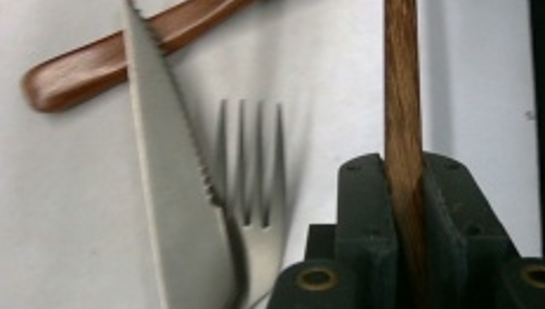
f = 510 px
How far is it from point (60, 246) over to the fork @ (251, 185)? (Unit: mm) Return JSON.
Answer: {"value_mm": 62}
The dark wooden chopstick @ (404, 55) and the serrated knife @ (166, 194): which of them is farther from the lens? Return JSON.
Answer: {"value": "serrated knife"}
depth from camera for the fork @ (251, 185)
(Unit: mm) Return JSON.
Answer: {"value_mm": 169}
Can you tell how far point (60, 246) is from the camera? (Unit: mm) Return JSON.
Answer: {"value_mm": 173}
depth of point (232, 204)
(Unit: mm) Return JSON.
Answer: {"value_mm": 166}
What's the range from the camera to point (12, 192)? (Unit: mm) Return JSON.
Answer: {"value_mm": 178}
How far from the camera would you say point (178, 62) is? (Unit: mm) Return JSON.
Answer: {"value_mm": 182}
